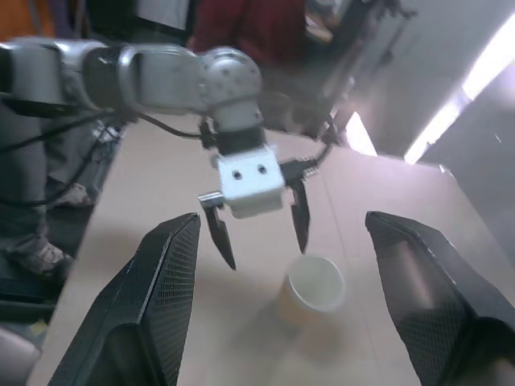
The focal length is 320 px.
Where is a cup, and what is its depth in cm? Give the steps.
Pixel: (311, 293)
Edges: (277, 303), (340, 273)
Span in pixels = sqrt((340 - 277)^2 + (303 - 273)^2) = 70 px
Physical span: about 9.1 cm
Depth = focal length * physical span / span in pixels = 320 * 9.1 / 70 = 41.6 cm
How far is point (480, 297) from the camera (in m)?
0.061
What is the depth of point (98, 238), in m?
0.431
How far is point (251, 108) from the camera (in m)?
0.274
